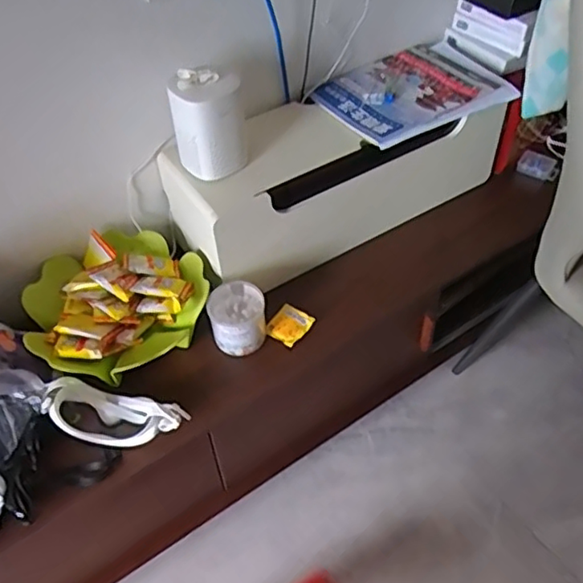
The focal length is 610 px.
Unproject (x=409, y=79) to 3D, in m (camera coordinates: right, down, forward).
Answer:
(0.216, -0.390, 1.126)

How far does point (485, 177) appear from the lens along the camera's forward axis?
1.253 metres

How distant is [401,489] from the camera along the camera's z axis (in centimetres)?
128.1

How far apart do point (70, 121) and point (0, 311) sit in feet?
1.447

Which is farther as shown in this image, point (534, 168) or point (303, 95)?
point (534, 168)

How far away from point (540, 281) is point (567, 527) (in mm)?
488

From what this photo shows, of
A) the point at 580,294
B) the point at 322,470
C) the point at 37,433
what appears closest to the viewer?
the point at 37,433

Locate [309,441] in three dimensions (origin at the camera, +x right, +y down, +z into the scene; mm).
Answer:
(34, 285, 1166)

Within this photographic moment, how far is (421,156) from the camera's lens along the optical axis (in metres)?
1.096

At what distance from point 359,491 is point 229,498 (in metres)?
0.299

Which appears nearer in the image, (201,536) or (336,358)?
(336,358)

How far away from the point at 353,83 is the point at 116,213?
0.498m

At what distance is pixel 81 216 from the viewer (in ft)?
3.504

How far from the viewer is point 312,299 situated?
1.059m

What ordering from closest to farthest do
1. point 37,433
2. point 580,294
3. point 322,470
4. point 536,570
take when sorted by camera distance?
point 37,433 → point 580,294 → point 536,570 → point 322,470

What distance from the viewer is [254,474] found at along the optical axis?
3.708 feet

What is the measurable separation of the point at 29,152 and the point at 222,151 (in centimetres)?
27.7

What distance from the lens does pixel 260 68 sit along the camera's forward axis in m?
1.044

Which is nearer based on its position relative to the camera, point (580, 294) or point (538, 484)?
point (580, 294)

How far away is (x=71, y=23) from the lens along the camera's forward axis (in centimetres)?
77.7

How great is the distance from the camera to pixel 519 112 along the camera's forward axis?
1156mm

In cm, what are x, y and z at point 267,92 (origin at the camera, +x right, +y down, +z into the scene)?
(-4.2, -35.1, 108.3)

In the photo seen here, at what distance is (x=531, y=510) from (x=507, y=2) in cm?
96.7
